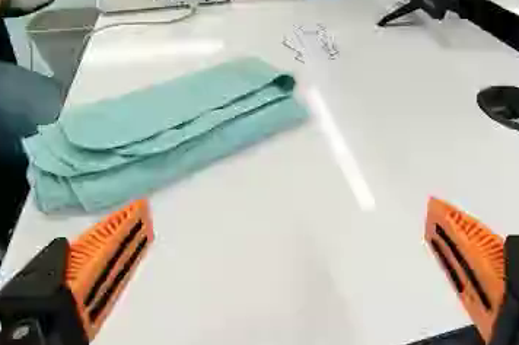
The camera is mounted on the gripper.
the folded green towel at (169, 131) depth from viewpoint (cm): 31.7
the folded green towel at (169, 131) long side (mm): 251
